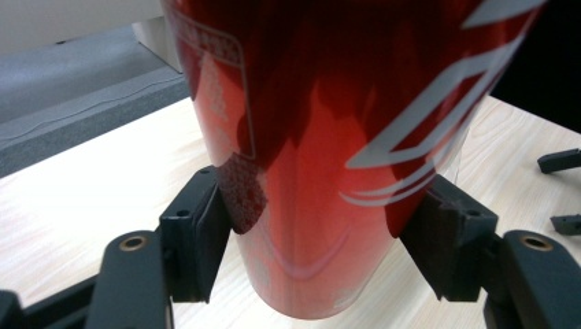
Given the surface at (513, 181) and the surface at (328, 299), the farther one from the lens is the surface at (513, 181).
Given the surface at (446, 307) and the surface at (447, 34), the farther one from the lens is the surface at (446, 307).
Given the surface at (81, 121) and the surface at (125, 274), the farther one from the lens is the surface at (81, 121).
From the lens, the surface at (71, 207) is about 12.4 inches away.
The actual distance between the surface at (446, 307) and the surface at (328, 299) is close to 9.0 inches.
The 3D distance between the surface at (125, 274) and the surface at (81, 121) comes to 65.3 inches.
